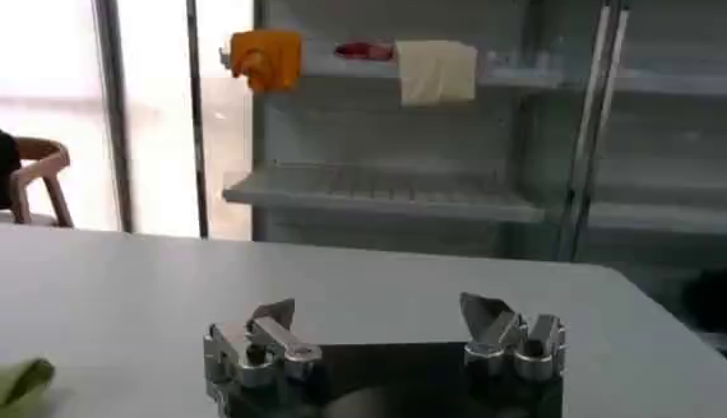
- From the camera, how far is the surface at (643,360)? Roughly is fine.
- about 0.4 m
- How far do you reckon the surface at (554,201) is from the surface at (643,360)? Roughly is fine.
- about 0.8 m
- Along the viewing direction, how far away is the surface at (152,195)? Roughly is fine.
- about 1.9 m
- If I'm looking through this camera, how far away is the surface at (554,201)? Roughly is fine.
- about 1.1 m
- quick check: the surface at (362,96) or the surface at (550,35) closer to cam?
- the surface at (550,35)
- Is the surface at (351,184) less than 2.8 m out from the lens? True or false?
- true
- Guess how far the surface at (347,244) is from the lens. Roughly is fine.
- about 1.6 m
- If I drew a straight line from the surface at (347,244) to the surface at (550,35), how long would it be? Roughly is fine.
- about 1.0 m
